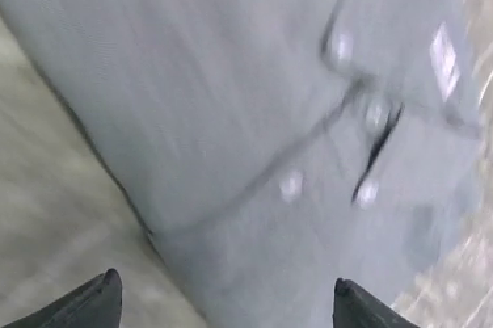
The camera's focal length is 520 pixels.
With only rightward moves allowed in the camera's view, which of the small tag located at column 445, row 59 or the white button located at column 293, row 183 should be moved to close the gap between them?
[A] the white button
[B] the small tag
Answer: A
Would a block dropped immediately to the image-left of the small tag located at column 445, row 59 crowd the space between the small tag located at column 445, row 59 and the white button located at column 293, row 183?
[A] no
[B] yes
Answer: B
